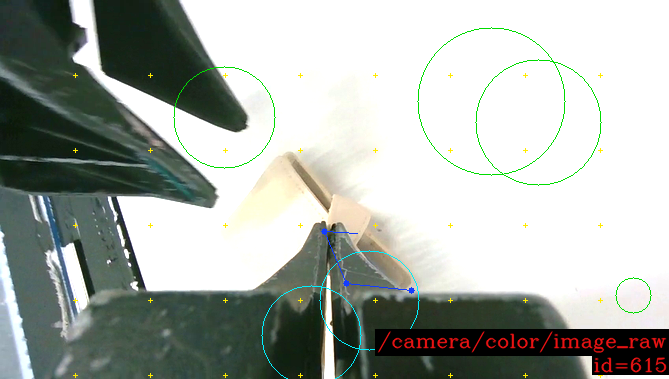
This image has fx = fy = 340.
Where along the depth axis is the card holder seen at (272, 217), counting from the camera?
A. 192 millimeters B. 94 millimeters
A
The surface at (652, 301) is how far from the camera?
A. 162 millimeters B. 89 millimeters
A
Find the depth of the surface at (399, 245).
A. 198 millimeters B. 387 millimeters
A
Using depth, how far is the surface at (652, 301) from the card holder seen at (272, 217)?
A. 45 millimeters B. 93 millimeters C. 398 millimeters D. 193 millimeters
D
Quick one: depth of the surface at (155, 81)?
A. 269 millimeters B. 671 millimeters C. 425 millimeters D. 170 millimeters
D
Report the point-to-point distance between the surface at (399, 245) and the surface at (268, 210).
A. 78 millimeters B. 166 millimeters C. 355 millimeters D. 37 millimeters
A
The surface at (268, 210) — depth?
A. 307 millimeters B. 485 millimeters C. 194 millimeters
C
